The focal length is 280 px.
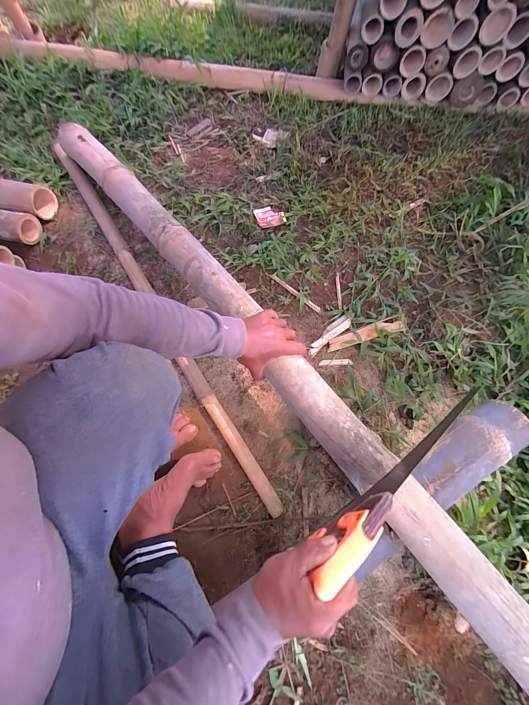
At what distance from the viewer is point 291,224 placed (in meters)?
0.847

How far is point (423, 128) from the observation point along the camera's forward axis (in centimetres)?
104.4

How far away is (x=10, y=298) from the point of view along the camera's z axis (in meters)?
0.231

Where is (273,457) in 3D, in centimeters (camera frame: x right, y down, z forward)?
(1.9, 23.5, 62.7)

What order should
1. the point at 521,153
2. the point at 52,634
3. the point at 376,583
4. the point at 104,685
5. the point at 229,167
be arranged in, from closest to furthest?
1. the point at 52,634
2. the point at 104,685
3. the point at 376,583
4. the point at 229,167
5. the point at 521,153

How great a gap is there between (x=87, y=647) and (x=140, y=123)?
4.219ft

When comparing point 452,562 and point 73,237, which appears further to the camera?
point 73,237

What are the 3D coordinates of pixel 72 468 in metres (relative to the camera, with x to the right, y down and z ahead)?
(-0.185, 0.112, 0.271)

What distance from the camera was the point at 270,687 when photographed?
0.493m

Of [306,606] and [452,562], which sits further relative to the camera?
[452,562]

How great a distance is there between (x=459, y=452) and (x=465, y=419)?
8.0 centimetres

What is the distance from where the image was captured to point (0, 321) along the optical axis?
224 mm

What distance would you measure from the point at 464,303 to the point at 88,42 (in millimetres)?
1636

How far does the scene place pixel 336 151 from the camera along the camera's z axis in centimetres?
95.4

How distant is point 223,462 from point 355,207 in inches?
32.24

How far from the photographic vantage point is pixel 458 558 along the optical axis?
15.70 inches

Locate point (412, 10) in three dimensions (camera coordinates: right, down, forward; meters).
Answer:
(0.446, -1.034, 0.849)

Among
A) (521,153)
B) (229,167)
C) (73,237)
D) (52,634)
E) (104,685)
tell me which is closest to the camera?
(52,634)

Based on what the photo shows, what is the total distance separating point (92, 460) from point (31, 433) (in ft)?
0.190

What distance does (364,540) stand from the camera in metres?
0.315

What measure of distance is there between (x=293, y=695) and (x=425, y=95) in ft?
5.658

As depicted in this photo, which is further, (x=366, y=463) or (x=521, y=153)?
(x=521, y=153)

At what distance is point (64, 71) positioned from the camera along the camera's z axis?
0.959 metres
